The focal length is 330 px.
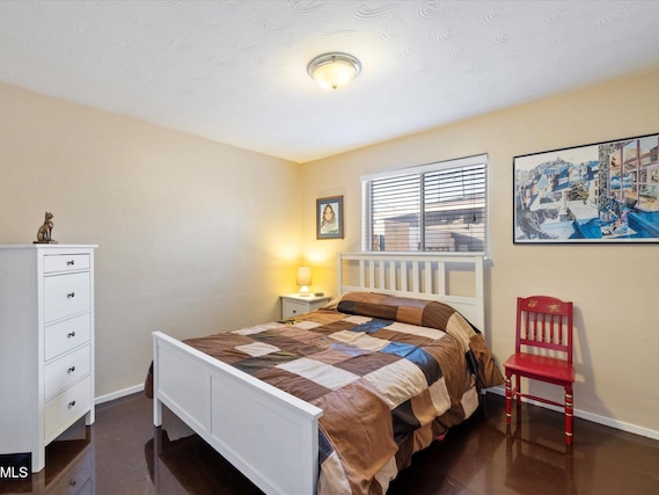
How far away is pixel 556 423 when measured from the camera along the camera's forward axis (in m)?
2.51

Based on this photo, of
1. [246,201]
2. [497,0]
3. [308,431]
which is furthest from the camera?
[246,201]

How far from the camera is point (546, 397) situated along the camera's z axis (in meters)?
2.73

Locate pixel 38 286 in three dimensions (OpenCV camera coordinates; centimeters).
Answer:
(-172, 23, 189)

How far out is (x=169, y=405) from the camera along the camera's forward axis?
2.24 m

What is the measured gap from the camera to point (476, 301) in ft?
9.62

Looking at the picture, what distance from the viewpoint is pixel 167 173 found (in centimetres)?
315

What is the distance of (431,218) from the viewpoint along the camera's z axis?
346cm

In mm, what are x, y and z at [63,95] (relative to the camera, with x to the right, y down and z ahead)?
(-2029, -1154, 2446)

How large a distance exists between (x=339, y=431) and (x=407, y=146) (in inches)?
114

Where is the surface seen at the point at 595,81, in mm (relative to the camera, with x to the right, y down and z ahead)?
(1878, -1172, 2445)

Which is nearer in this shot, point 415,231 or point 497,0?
point 497,0

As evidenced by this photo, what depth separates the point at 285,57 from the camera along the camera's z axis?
2042 millimetres

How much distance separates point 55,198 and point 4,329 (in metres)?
1.08

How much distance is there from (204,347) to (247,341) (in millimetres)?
307

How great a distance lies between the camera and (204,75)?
2.23 m

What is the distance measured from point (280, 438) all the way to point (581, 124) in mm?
2956

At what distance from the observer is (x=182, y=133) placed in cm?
326

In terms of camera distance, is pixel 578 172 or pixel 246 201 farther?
pixel 246 201

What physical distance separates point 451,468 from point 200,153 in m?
3.39

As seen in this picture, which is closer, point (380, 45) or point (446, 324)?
point (380, 45)

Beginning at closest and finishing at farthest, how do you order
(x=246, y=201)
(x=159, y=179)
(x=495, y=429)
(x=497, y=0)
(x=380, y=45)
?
(x=497, y=0)
(x=380, y=45)
(x=495, y=429)
(x=159, y=179)
(x=246, y=201)

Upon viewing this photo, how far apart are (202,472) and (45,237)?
1.78 metres
